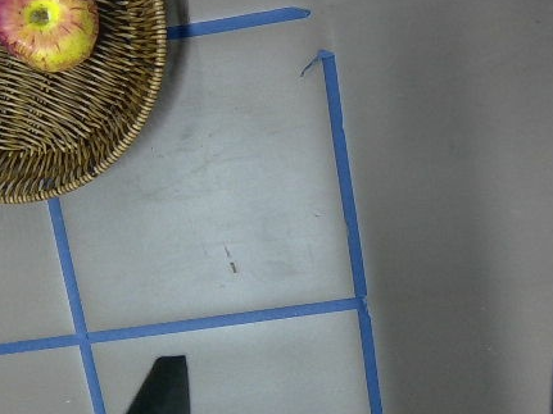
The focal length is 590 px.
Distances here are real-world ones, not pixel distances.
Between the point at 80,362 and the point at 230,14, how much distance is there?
316 mm

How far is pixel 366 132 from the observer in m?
0.46

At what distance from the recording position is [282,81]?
0.46 m

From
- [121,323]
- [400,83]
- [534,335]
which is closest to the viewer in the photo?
[400,83]

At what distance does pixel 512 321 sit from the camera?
0.48m

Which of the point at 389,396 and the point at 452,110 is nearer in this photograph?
the point at 452,110

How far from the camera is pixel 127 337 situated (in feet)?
1.68

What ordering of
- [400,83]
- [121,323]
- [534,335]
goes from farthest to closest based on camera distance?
[121,323] → [534,335] → [400,83]

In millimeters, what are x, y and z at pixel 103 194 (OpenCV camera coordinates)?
(-140, -11, 489)

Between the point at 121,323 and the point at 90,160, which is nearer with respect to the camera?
the point at 90,160

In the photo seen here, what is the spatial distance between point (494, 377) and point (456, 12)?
298 millimetres

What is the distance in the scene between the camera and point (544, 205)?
1.502 ft

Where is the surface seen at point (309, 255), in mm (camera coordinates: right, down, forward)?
(27, 40, 484)

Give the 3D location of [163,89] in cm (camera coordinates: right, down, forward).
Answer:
(-8.9, -9.3, 46.9)

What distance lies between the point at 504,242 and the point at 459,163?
0.244ft

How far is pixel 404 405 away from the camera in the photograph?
503 millimetres

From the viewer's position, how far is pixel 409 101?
45.2cm

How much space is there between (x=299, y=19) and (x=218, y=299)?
0.23m

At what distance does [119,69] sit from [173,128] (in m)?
0.06

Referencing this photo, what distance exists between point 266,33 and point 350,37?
6.5 centimetres

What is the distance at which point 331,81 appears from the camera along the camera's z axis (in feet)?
1.49

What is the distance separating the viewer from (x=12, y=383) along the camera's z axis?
0.53 meters
